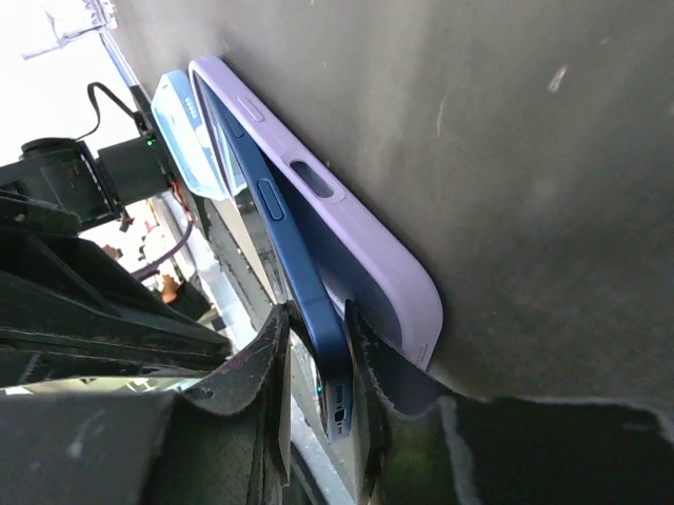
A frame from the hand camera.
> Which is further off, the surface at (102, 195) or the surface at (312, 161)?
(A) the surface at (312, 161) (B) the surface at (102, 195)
B
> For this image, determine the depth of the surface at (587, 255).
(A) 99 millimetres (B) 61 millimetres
B
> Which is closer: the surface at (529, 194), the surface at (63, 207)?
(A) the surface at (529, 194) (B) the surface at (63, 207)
A
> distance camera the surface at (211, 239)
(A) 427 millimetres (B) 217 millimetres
A
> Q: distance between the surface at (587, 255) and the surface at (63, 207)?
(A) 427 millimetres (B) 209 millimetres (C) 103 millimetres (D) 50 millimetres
A
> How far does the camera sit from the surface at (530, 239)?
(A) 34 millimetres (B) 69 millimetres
B
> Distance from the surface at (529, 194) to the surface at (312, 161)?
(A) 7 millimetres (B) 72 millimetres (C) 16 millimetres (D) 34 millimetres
B
